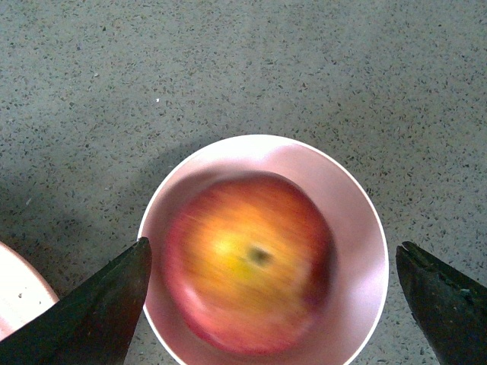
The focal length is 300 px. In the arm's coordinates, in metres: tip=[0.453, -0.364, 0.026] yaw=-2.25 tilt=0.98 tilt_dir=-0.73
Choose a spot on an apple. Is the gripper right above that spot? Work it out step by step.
Apple: at (249, 242)
Spot straight below the gripper: (265, 256)
Error right in the image ≈ -0.005 m
Error up in the image ≈ 0.005 m
Image right, in the arm's axes = (cos(yaw), sin(yaw)) = (cos(-2.25), sin(-2.25)) = (-0.628, -0.778)
Image up, in the arm's axes = (-sin(yaw), cos(yaw)) = (0.778, -0.628)
Move = error right × image right + error up × image up = -0.005 × (-0.628, -0.778) + 0.005 × (0.778, -0.628) = (0.007, 0.001) m
Target = tip + move = (0.453, -0.364) + (0.007, 0.001) = (0.460, -0.363) m
Distance to move = √(0.007² + 0.001²) = 0.007 m
Lined up (within 0.02 m)? 0.007 < 0.02, so yes
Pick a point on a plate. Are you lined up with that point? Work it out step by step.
Plate: at (26, 294)
Spot straight below the gripper: (265, 256)
Error right in the image ≈ -0.106 m
Error up in the image ≈ -0.011 m
Image right, in the arm's axes = (cos(yaw), sin(yaw)) = (cos(-2.25), sin(-2.25)) = (-0.628, -0.778)
Image up, in the arm's axes = (-sin(yaw), cos(yaw)) = (0.778, -0.628)
Move = error right × image right + error up × image up = -0.106 × (-0.628, -0.778) + (-0.011) × (0.778, -0.628) = (0.058, 0.089) m
Target = tip + move = (0.453, -0.364) + (0.058, 0.089) = (0.511, -0.275) m
Distance to move = √(0.058² + 0.089²) = 0.106 m
Lined up (within 0.02 m)? 0.106 ≥ 0.02, so no
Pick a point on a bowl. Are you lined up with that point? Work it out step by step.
Bowl: at (359, 313)
Spot straight below the gripper: (265, 256)
Error right in the image ≈ 0.041 m
Error up in the image ≈ -0.018 m
Image right, in the arm's axes = (cos(yaw), sin(yaw)) = (cos(-2.25), sin(-2.25)) = (-0.628, -0.778)
Image up, in the arm's axes = (-sin(yaw), cos(yaw)) = (0.778, -0.628)
Move = error right × image right + error up × image up = 0.041 × (-0.628, -0.778) + (-0.018) × (0.778, -0.628) = (-0.040, -0.021) m
Target = tip + move = (0.453, -0.364) + (-0.040, -0.021) = (0.413, -0.385) m
Distance to move = √((-0.040)² + (-0.021)²) = 0.045 m
Lined up (within 0.02 m)? 0.045 ≥ 0.02, so no
